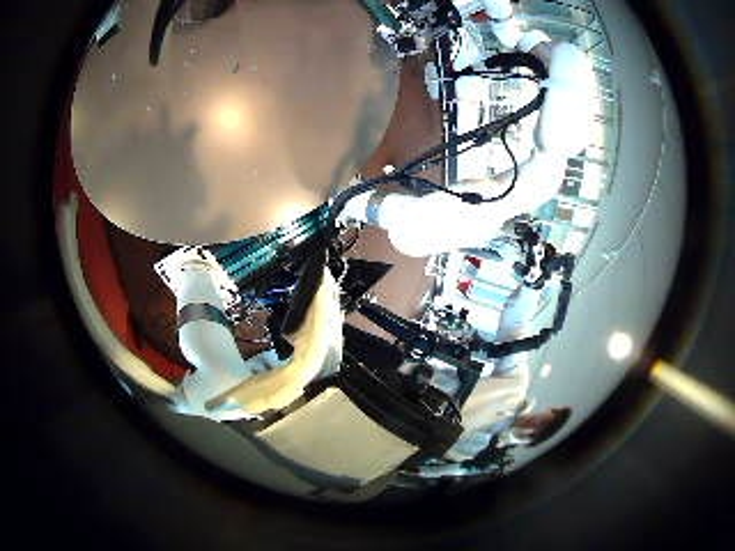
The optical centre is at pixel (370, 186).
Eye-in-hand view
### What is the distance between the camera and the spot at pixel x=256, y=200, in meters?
Around 0.272 meters

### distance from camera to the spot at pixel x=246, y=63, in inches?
Around 8.2 inches

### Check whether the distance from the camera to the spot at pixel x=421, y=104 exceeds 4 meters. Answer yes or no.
No

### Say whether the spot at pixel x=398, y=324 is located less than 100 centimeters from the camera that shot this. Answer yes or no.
Yes

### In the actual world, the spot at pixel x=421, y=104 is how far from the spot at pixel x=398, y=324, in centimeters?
Around 246.1 centimeters

